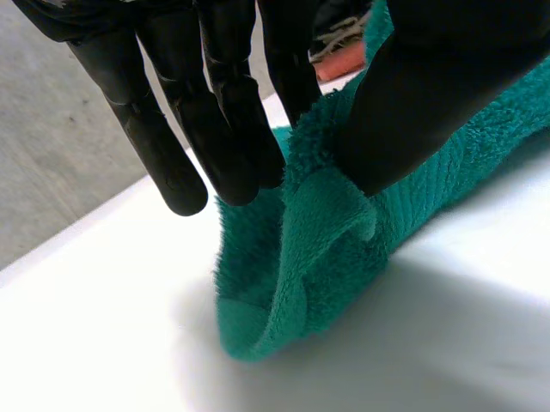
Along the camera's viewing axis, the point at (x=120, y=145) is 646 mm out.
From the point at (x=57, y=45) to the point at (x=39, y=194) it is 259 mm.
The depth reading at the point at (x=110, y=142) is 634 mm.
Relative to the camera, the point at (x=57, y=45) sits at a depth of 575 mm.
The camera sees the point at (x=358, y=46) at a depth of 499 mm.
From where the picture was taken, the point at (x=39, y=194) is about 570 mm away.
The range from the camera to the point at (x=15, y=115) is 544 mm.
